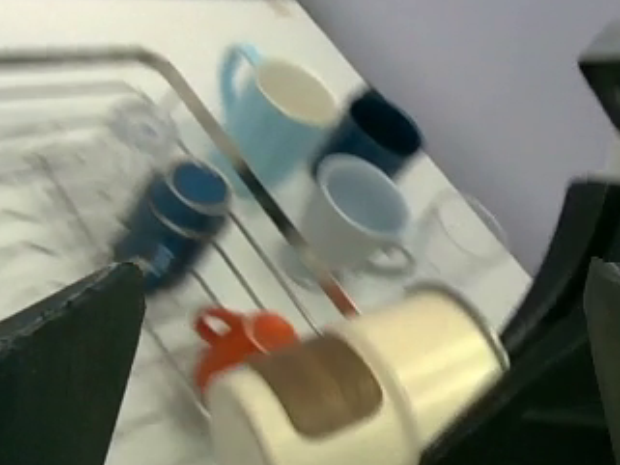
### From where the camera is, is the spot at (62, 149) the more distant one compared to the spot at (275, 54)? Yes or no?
no

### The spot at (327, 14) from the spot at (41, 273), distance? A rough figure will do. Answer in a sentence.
Measured in 3D, the distance from the spot at (327, 14) to the spot at (41, 273) is 641 mm.

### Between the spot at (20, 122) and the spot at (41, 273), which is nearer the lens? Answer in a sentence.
For the spot at (41, 273) versus the spot at (20, 122), closer to the camera is the spot at (41, 273).

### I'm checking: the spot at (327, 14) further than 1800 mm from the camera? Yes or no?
no

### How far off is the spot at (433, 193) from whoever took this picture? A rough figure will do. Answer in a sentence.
The depth at the spot at (433, 193) is 867 mm.

